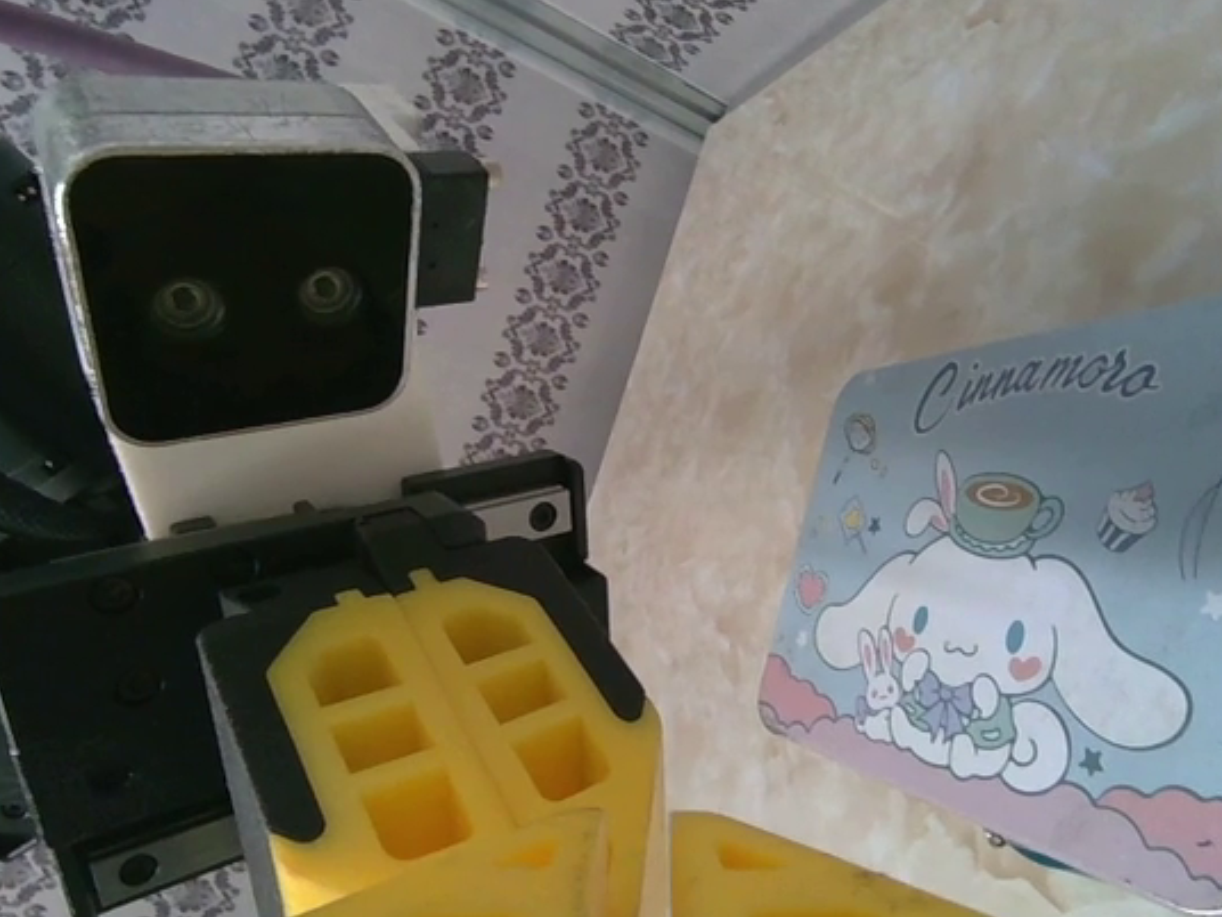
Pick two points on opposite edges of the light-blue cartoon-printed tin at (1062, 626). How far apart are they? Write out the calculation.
Real span ≈ 13.1 cm
Endpoints: (1062, 331), (1062, 861)
Span in pixels = 861 − 331 = 530 px
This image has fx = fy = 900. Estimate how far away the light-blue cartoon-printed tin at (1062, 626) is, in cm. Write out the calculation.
Depth = focal length × real span / span in pixels = 900 × 13.1 / 530 = 22.2 cm
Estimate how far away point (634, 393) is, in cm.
74.5
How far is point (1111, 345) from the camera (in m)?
0.219
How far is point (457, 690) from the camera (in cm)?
11.7
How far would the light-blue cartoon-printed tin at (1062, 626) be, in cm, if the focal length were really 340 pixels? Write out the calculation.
Depth = focal length × real span / span in pixels = 340 × 13.1 / 530 = 8.4 cm
